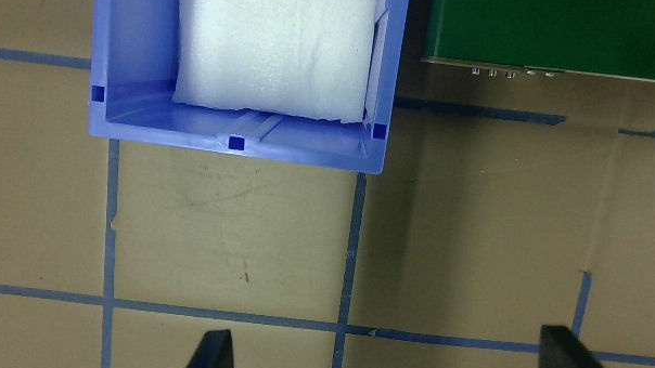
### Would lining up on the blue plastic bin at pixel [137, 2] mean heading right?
no

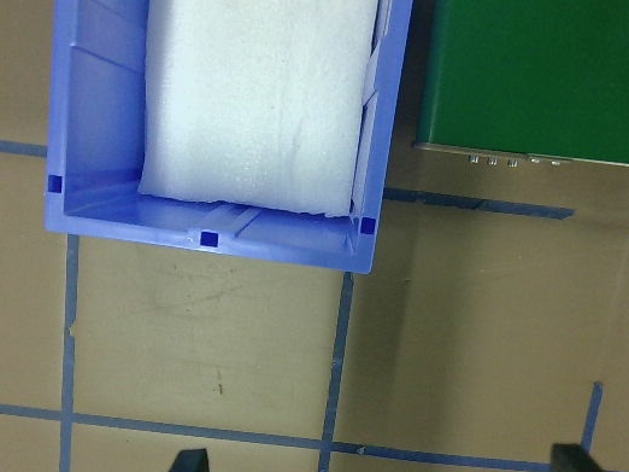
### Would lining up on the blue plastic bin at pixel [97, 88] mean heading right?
no

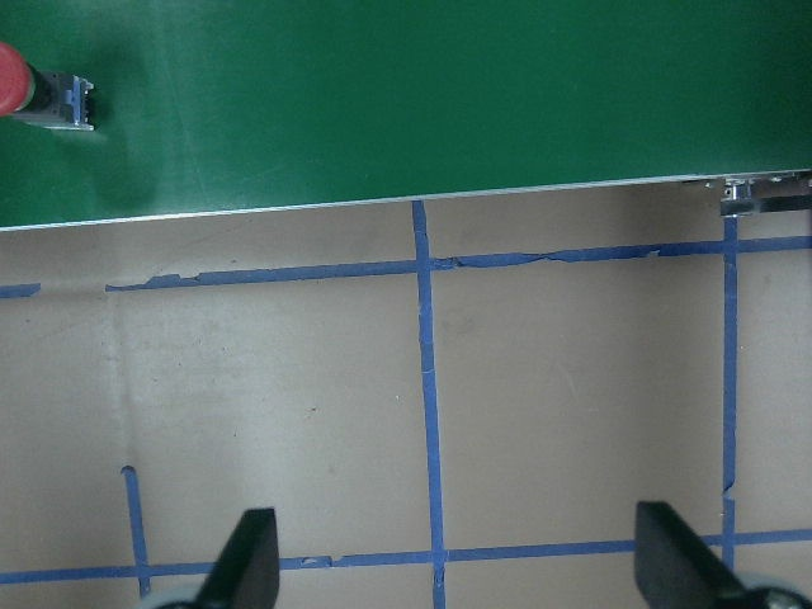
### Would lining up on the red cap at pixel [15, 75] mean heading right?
no

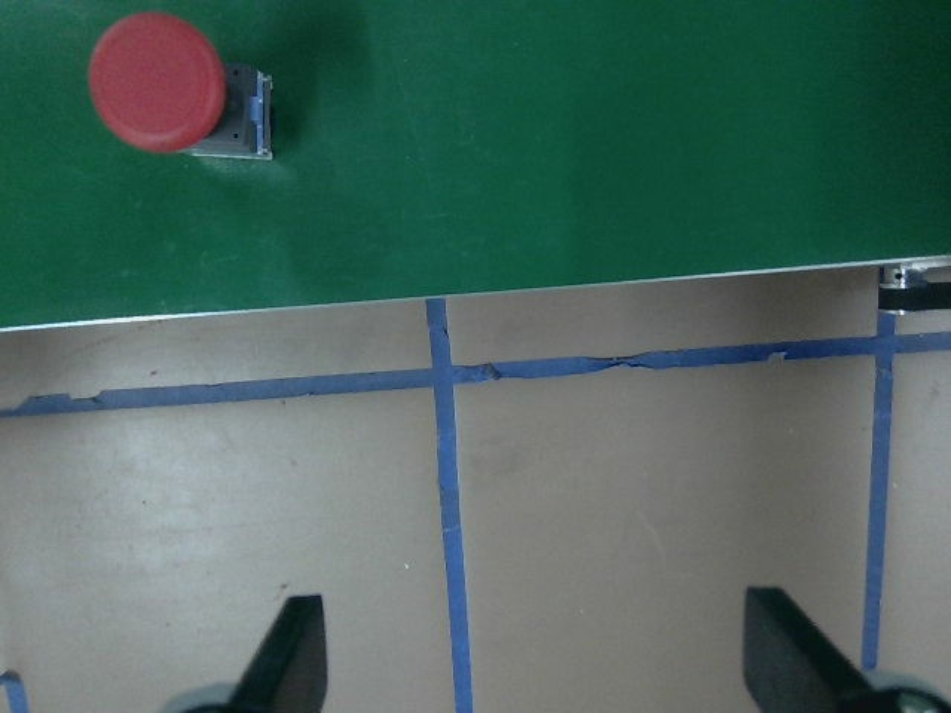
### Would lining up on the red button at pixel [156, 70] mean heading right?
no

